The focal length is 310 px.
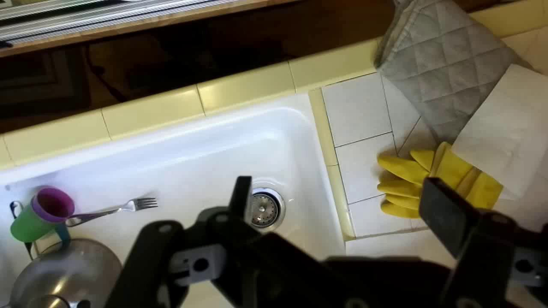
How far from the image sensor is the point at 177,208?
68.4 centimetres

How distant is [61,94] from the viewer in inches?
49.36

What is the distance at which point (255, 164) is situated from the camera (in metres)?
0.689

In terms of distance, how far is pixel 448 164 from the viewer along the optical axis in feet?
1.707

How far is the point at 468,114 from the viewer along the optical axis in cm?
50.8

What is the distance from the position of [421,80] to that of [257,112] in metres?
0.268

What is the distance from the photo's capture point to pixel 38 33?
467 millimetres

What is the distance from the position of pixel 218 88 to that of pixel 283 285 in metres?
0.456

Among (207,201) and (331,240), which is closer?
(331,240)

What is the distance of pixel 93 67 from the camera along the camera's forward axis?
48.85 inches

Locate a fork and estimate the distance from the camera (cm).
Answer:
(128, 207), 67.0 cm

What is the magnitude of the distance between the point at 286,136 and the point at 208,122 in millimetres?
199

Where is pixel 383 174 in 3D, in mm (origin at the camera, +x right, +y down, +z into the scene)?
(186, 34, 545)

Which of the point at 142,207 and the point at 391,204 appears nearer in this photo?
the point at 391,204

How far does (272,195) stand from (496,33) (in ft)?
1.670

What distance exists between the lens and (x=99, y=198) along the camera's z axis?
66.4 centimetres

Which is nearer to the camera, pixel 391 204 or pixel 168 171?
pixel 391 204

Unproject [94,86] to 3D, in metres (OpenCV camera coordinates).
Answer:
(-0.723, -0.273, 1.253)
